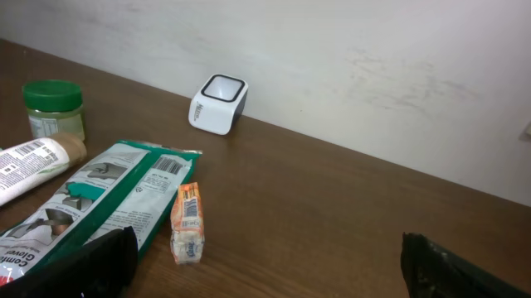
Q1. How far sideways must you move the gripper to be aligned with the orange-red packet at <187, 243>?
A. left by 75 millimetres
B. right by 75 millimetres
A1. A.

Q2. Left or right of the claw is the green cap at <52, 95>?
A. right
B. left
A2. B.

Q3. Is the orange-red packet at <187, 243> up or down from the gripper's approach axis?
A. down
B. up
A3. A.

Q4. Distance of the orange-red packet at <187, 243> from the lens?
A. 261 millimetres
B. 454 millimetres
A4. A.

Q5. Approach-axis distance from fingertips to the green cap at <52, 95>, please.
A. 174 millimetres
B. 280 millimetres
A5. B.

